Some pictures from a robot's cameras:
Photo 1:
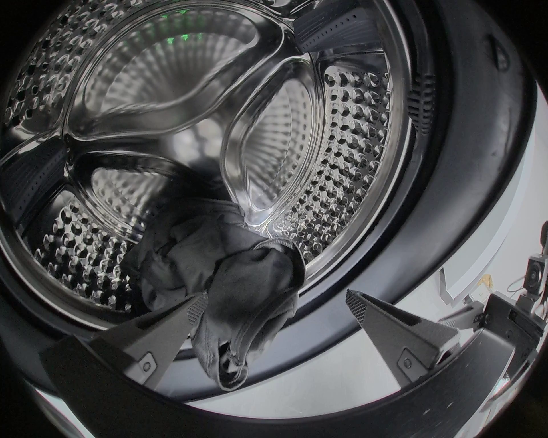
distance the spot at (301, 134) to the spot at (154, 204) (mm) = 342
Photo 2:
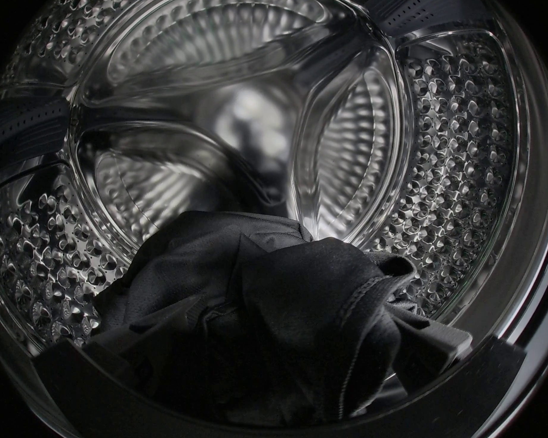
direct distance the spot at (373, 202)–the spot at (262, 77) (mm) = 255
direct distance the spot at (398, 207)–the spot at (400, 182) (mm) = 45
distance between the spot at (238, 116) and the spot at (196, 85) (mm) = 55
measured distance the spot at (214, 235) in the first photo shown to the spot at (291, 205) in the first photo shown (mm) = 254
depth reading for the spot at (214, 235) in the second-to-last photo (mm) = 167
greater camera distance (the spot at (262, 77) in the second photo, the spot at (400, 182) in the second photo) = spot at (400, 182) in the second photo
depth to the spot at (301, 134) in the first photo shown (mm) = 304
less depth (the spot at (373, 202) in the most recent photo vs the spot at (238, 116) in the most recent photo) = spot at (238, 116) in the most recent photo
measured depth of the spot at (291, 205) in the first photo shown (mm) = 387
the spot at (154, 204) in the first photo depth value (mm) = 236
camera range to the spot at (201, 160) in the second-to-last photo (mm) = 216
